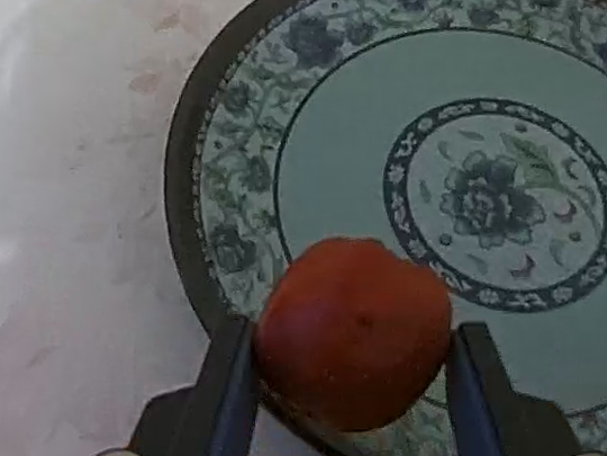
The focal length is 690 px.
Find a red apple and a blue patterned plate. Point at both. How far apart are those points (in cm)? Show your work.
Red apple: at (352, 333), depth ≈ 10.3 cm
Blue patterned plate: at (601, 46), depth ≈ 21.2 cm
Offset in the image plane ≈ 10.4 cm
Depth offset = 21.2 − 10.3 = 10.9 cm
Total distance = √(offset in the image plane² + depth offset²) = √(10.4² + 10.9²) = 15.1 cm
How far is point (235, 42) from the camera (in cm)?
18.6
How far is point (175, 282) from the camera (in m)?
0.161
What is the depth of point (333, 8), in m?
0.205
